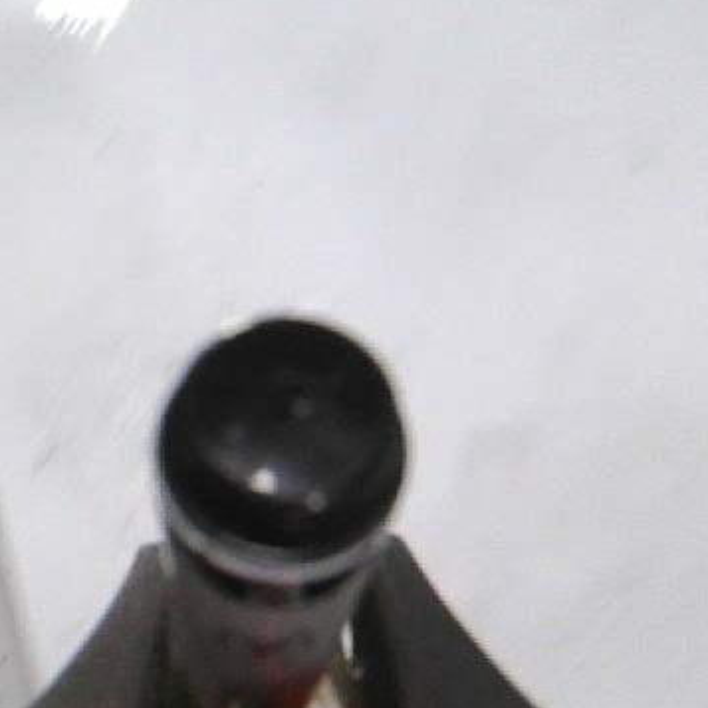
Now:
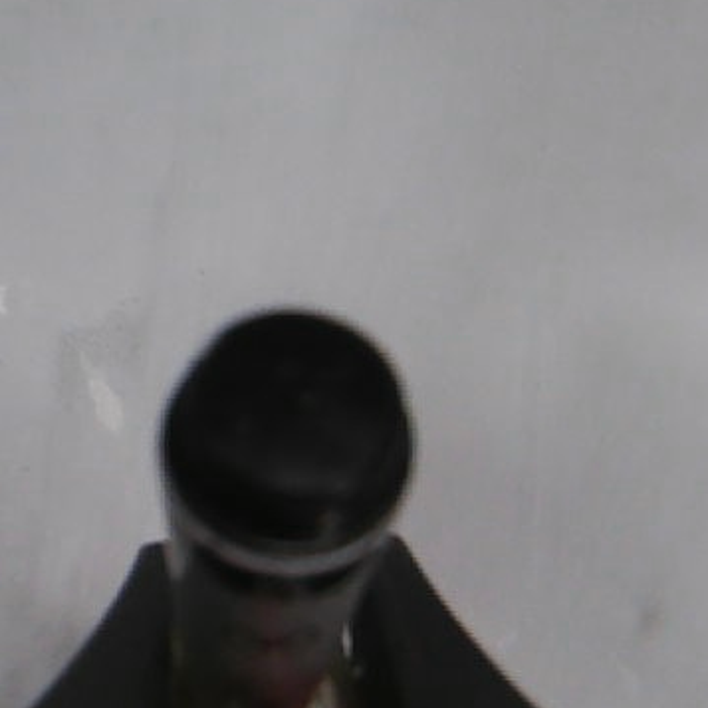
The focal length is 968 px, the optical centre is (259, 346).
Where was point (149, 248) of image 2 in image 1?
[550, 385]
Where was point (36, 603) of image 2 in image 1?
hidden
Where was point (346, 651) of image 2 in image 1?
on the gripper
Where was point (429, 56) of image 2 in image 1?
out of view
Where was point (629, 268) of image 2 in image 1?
out of view
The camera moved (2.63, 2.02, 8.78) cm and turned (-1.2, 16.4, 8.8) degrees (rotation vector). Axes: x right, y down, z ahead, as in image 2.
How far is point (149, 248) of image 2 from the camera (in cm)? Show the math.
Same point in image 1: (550, 385)
Lens distortion: small
Corrected for the turn = (550, 385) rotated by (1.2, -16.4, -8.8) degrees = (266, 341)
Disparity in x = 266 - 149 = 117 px
Pixels from centre = 266 - 259 = 7 px
Depth = (focal length * move right - pixels from centre * move ahead) / disparity = (968 * 2.63 - 7 * 8.78) / 117 = (2545.84 - 61.46) / 117 = 2484.38 / 117 = 21.2 cm
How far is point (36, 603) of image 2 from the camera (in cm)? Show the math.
Same point in image 1: hidden, so can't triangulate
Estimated depth ~ 19.8 cm
